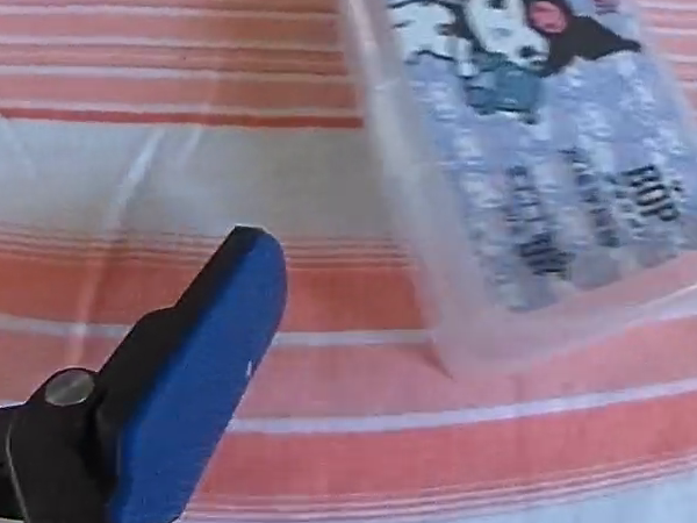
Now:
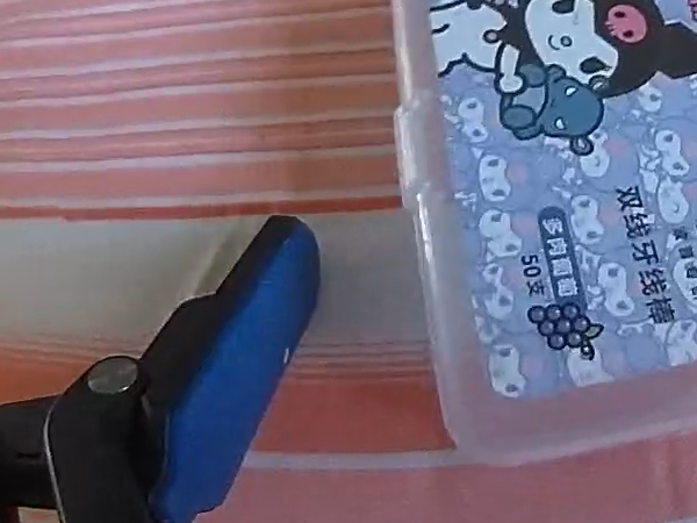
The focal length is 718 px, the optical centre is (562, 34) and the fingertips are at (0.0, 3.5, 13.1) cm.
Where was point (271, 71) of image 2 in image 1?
[206, 1]
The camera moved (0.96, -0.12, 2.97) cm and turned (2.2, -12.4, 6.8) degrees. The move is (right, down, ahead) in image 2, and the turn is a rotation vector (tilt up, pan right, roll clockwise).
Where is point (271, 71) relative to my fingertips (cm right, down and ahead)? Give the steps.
In image 1: (206, 1)
Lens distortion: too large to triangulate
Depth by eye ≈ 14.8 cm
Right of the camera ≈ -6.4 cm
Down from the camera ≈ 0.8 cm
From the fingertips = (right, down, depth) − fingertips = (-6.4, 0.8, 14.8) − (0.0, 3.5, 13.1) = (-6.4, -2.7, 1.7) cm
Would the fingertips close on that exact spot? no
